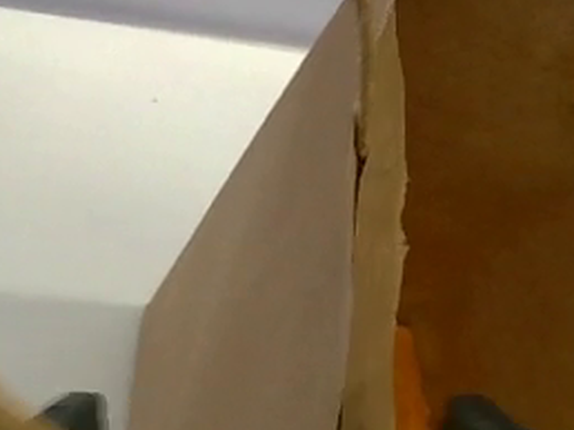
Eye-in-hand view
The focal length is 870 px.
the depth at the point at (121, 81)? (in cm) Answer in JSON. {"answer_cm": 50.7}
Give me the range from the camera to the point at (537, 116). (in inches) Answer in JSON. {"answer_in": 10.7}
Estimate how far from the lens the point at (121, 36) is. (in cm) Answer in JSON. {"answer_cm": 52.2}
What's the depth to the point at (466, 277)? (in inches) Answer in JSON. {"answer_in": 13.6}
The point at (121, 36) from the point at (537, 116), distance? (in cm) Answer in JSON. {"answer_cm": 31.3}
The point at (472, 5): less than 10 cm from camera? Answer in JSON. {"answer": false}
